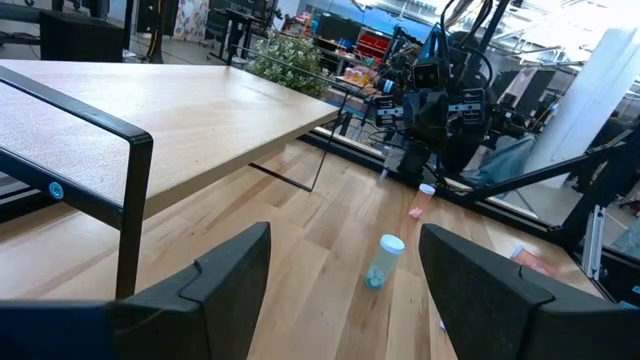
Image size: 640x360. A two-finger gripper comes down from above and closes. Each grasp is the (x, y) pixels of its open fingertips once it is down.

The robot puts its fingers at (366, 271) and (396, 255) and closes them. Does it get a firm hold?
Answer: Yes

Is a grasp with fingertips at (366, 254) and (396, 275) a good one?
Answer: Yes

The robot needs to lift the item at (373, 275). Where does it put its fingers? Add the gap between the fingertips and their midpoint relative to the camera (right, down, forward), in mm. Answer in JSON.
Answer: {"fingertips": [[364, 253], [401, 273]], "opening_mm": 47, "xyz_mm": [68, 91, 366]}

